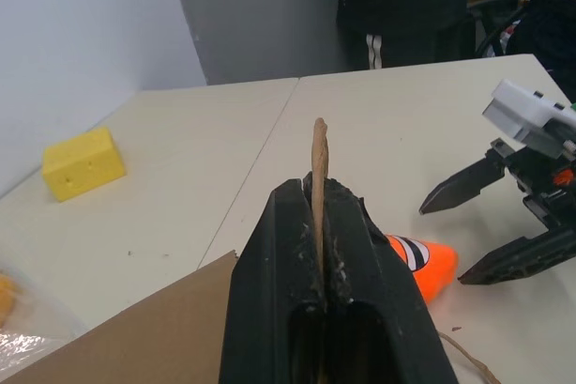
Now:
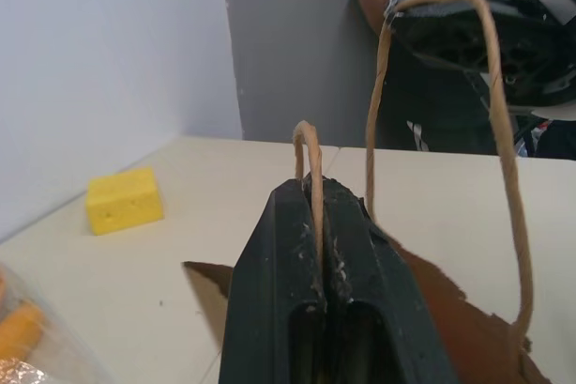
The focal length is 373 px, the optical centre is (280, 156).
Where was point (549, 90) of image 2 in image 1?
moved
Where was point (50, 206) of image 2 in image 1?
[8, 180]
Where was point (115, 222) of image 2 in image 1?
[77, 185]
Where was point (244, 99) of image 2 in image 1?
[199, 44]
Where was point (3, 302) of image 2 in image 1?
out of view
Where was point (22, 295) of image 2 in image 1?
out of view
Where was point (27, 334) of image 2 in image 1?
out of view
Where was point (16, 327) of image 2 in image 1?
out of view
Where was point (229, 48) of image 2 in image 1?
out of view
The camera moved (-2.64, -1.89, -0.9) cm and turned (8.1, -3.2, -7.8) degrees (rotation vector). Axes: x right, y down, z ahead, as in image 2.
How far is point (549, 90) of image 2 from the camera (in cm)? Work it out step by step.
Same point in image 1: it moved, so can't triangulate
Depth by eye ≈ 15.4 cm
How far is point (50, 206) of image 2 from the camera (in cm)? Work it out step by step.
Same point in image 1: (8, 180)
Lens distortion: too large to triangulate
Depth by eye ≈ 63.3 cm
